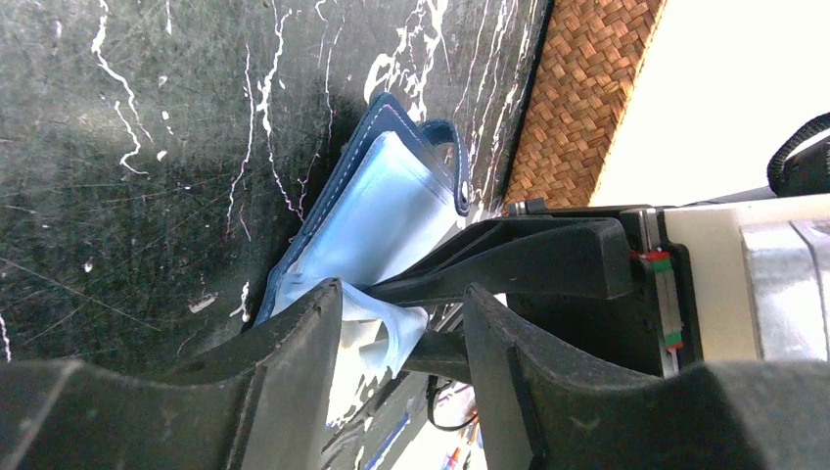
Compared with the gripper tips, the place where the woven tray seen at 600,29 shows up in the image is higher.
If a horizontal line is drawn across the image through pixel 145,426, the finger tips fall above it.
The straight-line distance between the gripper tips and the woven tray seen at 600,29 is 12 inches.
